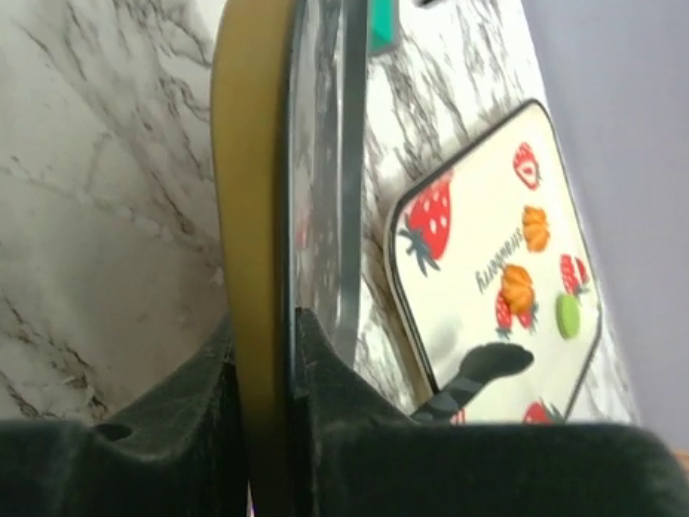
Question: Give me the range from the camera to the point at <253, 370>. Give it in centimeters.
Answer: The camera is 9.7 centimeters from the point at <253, 370>.

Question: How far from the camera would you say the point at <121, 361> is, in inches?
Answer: That's 8.5 inches.

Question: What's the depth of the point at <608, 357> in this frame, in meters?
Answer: 0.722 meters from the camera.

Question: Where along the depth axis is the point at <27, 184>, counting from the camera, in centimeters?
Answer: I'd say 19.4 centimeters.

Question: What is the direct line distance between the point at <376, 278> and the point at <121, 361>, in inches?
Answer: The distance is about 6.9 inches.

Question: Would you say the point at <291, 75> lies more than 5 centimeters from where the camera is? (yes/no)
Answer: yes

